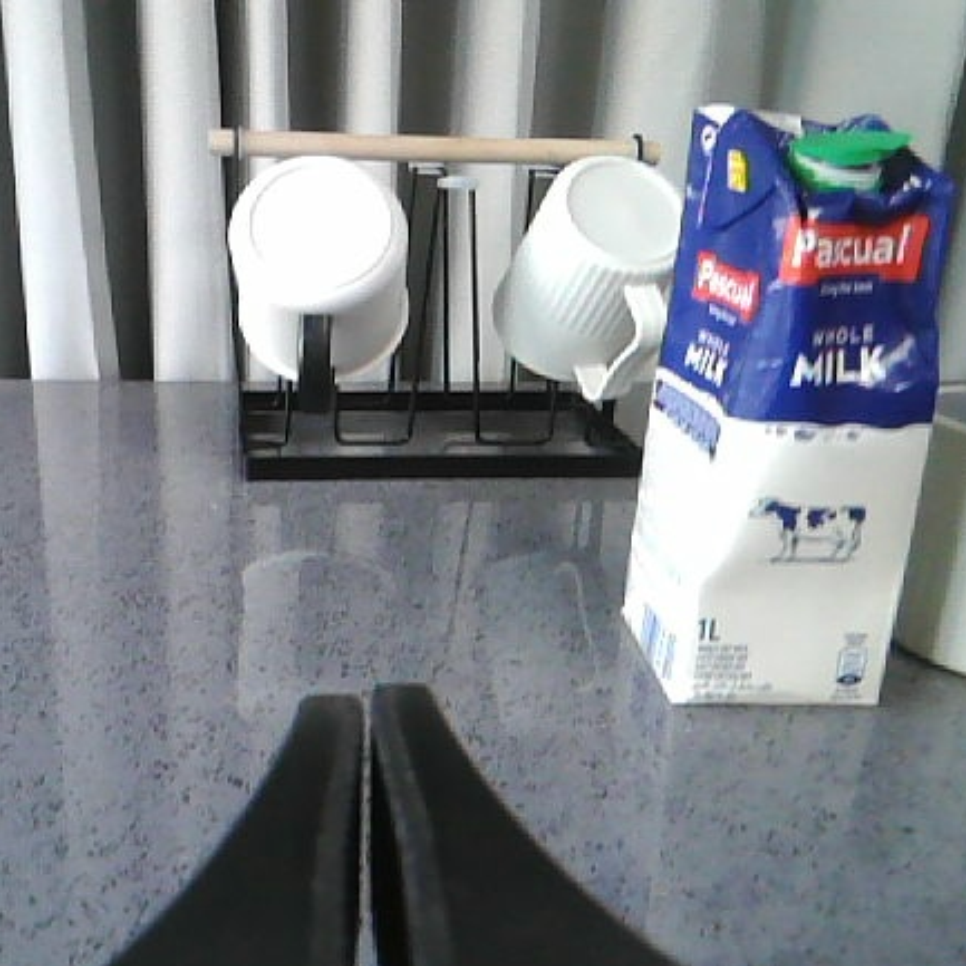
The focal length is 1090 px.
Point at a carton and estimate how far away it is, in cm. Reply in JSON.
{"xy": [795, 384], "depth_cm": 32.7}
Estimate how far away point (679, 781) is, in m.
0.341
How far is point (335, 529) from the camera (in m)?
0.519
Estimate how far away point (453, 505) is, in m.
0.553
